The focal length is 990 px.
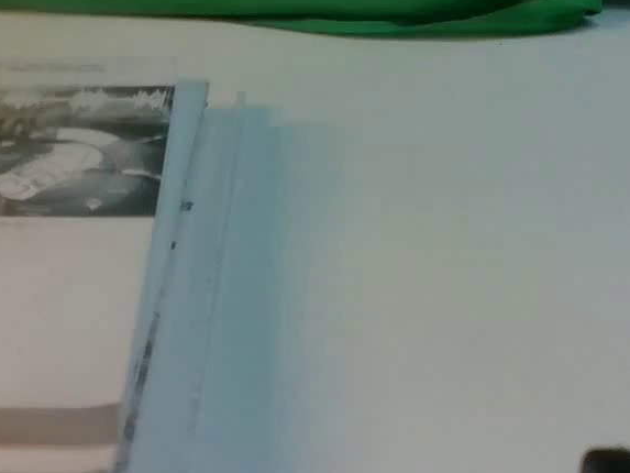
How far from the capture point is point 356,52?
1.776ft

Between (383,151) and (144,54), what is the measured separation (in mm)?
164

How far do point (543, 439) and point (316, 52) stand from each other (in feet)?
0.989

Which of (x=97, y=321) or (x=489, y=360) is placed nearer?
(x=97, y=321)

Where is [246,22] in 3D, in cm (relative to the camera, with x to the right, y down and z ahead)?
(-3.9, -12.2, 57.4)

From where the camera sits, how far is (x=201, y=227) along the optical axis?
1.258ft

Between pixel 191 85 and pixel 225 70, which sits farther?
pixel 225 70

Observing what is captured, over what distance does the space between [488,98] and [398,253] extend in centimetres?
14.3

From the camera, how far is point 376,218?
401mm

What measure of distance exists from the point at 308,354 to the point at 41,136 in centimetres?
14.1

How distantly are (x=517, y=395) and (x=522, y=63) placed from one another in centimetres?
25.7

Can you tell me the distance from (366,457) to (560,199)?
0.549 feet

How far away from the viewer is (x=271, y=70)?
1.709 feet

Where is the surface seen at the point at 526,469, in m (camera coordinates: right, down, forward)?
(0.061, 0.068, 0.286)

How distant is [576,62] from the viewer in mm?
524

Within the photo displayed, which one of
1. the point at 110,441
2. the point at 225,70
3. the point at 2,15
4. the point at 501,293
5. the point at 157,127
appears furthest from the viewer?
the point at 2,15

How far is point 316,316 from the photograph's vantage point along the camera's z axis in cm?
34.9

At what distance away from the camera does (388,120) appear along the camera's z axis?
1.550 feet

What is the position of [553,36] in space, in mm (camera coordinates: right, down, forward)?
(133, -111, 553)

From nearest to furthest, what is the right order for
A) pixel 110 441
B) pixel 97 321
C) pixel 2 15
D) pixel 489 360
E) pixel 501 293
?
pixel 110 441, pixel 97 321, pixel 489 360, pixel 501 293, pixel 2 15

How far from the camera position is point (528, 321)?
0.343 metres

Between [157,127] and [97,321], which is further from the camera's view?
[157,127]

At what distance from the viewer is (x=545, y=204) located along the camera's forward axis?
0.408m
